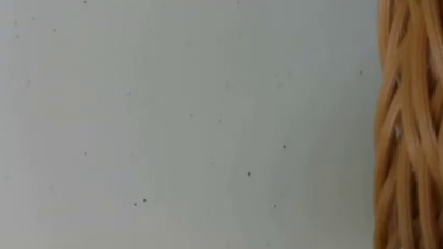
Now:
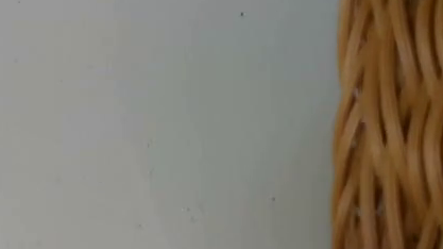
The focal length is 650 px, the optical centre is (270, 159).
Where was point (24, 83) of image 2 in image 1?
out of view
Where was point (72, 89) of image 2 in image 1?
out of view
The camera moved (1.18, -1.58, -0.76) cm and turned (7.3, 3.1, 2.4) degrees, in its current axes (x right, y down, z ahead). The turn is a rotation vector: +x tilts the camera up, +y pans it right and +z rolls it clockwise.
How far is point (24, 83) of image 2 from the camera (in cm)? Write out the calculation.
Match in image 1: out of view, so can't triangulate
Depth: about 18.4 cm
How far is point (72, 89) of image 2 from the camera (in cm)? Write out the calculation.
Match in image 1: out of view, so can't triangulate
Depth: about 19.0 cm
